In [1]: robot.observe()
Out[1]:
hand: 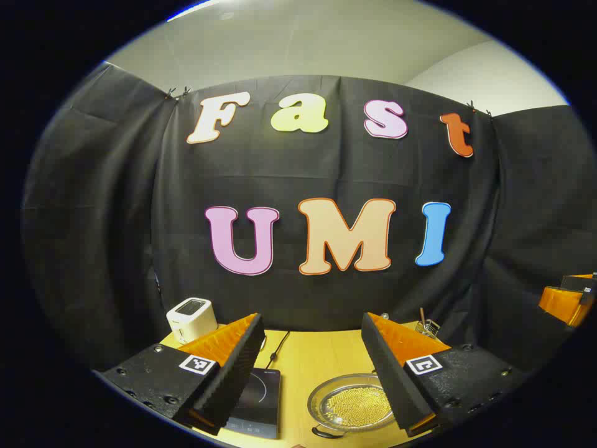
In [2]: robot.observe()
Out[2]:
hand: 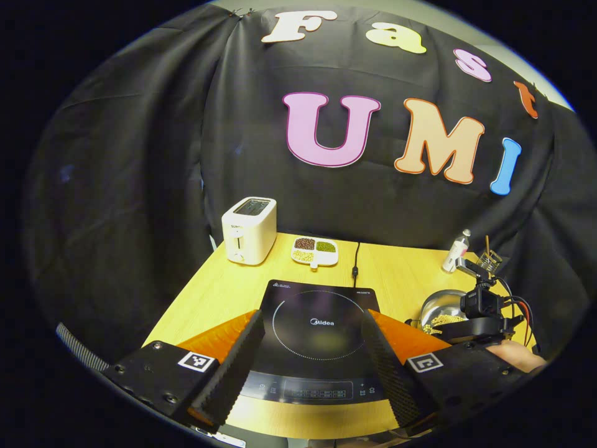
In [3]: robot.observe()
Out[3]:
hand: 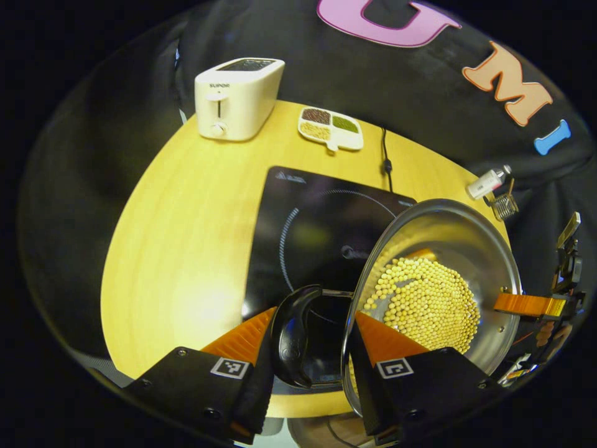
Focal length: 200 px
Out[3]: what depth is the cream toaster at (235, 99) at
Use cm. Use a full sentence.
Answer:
The cream toaster at (235, 99) is at a depth of 24.7 cm.
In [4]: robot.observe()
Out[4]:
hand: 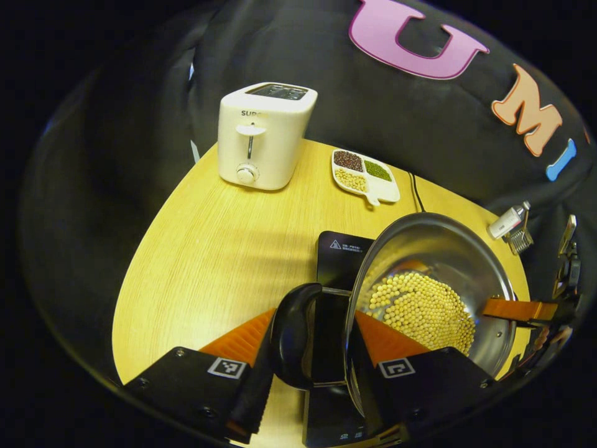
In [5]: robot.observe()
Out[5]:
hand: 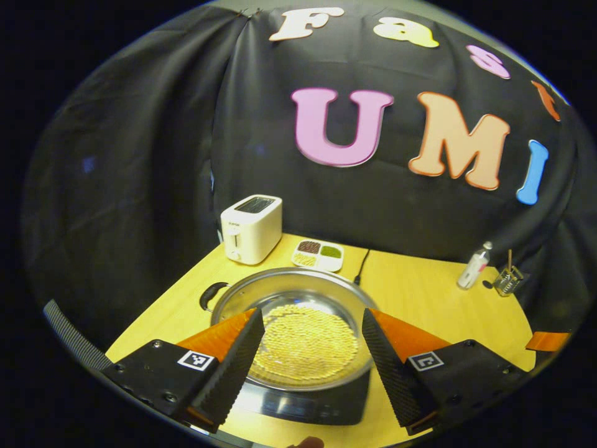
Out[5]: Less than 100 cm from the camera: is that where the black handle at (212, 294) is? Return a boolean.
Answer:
true
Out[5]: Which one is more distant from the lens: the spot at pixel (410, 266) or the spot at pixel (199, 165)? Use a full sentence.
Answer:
Of the spot at pixel (410, 266) and the spot at pixel (199, 165), the camera is farther from the spot at pixel (199, 165).
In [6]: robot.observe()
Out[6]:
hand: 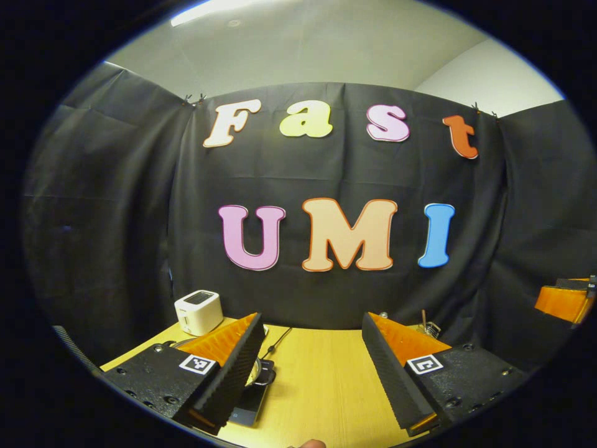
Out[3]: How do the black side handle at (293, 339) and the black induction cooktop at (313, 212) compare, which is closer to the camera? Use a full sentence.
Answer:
Comparing the black side handle at (293, 339) with the black induction cooktop at (313, 212), the nearer to the camera is the black side handle.
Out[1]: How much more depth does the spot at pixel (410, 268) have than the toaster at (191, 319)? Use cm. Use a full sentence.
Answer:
From the camera, the spot at pixel (410, 268) is more distant than the toaster at (191, 319) by 11.7 cm.
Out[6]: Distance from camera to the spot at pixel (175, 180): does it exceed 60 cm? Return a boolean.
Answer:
true
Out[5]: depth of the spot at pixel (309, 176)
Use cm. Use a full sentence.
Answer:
The z-distance from the camera to the spot at pixel (309, 176) is 63.1 cm.
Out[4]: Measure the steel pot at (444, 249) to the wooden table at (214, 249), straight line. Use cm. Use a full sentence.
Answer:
The actual distance between the steel pot at (444, 249) and the wooden table at (214, 249) is close to 27.8 cm.
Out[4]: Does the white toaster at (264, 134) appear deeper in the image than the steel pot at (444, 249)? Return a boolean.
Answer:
true
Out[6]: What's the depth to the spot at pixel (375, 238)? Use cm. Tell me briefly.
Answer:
The depth of the spot at pixel (375, 238) is 66.9 cm.
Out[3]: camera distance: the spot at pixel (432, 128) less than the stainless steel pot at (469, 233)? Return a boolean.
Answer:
false
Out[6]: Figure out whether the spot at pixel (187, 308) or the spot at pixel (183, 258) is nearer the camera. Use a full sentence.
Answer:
Checking the spot at pixel (183, 258) against the spot at pixel (187, 308), the one with less depth is the spot at pixel (187, 308).
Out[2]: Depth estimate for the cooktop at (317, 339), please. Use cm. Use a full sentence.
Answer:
Seen from the camera, the cooktop at (317, 339) lies at a depth of 30.8 cm.
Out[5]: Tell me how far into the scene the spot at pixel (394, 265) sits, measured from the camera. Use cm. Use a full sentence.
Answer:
From where the picture was taken, the spot at pixel (394, 265) is about 59.1 cm away.
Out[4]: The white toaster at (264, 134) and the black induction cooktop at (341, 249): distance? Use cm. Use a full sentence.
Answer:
The distance separating the white toaster at (264, 134) and the black induction cooktop at (341, 249) is roughly 18.5 cm.
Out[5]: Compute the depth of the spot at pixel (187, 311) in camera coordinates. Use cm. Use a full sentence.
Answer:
From the look of it, the spot at pixel (187, 311) is 35.5 cm from the camera.
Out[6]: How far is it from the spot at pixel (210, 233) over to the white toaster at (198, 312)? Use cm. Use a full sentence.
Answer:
A string stretched from the spot at pixel (210, 233) to the white toaster at (198, 312) would measure 38.8 cm.
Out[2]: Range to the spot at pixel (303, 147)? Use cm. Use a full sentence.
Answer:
The spot at pixel (303, 147) lies at roughly 61.9 cm from the camera.
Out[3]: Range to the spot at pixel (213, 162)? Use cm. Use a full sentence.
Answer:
Along the camera's viewing axis, the spot at pixel (213, 162) is 30.4 cm out.
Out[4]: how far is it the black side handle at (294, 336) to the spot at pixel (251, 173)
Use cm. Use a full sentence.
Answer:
A straight line from the black side handle at (294, 336) to the spot at pixel (251, 173) would be 24.1 cm long.
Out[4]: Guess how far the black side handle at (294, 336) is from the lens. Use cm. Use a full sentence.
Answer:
The black side handle at (294, 336) is at a depth of 9.8 cm.
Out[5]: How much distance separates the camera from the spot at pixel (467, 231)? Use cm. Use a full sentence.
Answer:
From the look of it, the spot at pixel (467, 231) is 51.0 cm from the camera.
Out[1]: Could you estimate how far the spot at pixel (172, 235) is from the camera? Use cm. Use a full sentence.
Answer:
The spot at pixel (172, 235) is at a depth of 73.7 cm.
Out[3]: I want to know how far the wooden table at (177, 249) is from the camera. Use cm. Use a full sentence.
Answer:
The camera is separated from the wooden table at (177, 249) by 22.7 cm.
